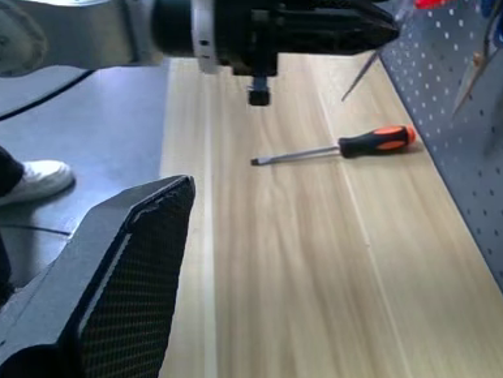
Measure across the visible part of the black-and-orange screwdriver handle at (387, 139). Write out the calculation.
Actual span ≈ 8.6 cm
Endpoints: (341, 152), (415, 132)
Span in the image = sqrt((415 - 341)^2 + (152 - 132)^2) = 77 px
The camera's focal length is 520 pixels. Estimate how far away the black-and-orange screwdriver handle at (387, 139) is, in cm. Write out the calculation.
Distance from the camera = focal length * actual span / span in the image = 520 * 8.6 / 77 = 58.1 cm
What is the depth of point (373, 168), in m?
0.522
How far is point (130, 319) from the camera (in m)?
0.071
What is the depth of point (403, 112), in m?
0.593
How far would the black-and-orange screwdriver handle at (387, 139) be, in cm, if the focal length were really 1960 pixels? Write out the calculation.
Distance from the camera = focal length * actual span / span in the image = 1960 * 8.6 / 77 = 218.9 cm
